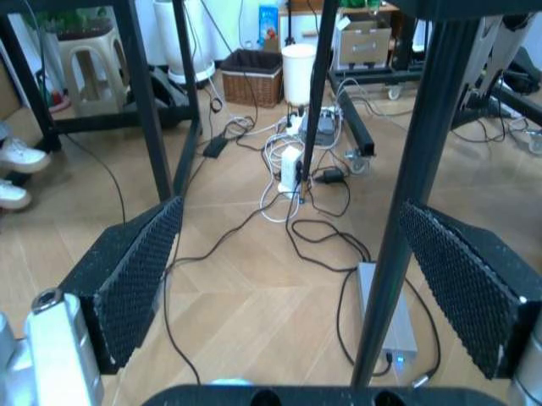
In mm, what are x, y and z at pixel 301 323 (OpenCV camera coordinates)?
(102, 291, 891)

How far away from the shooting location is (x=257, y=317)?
912 mm

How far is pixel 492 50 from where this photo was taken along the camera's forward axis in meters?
1.275

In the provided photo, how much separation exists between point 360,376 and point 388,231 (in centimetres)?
26.0

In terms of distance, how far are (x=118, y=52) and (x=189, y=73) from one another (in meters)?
0.770

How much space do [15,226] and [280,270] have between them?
1.264 m

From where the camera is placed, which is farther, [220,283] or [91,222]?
[91,222]

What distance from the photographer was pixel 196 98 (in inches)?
66.08

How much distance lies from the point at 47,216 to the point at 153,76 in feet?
2.578

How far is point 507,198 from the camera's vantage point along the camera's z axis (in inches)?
48.73

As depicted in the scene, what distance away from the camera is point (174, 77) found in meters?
2.233

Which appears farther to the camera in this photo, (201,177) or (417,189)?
(201,177)

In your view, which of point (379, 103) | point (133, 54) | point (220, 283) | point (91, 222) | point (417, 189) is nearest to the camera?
point (417, 189)

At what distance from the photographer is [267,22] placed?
228.5 cm

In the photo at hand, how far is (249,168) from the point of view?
4.869 feet

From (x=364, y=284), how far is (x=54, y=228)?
1357 mm

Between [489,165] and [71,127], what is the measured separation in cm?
238.7

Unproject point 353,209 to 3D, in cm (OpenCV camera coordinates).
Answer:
(37.9, 1.7, 123.9)

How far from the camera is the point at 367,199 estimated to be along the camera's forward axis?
1282 millimetres

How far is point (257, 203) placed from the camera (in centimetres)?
129.0

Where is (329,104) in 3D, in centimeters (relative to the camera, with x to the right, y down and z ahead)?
(43.0, -53.8, 196.1)

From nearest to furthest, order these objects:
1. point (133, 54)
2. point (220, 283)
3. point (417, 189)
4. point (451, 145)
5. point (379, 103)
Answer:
point (417, 189)
point (133, 54)
point (220, 283)
point (451, 145)
point (379, 103)
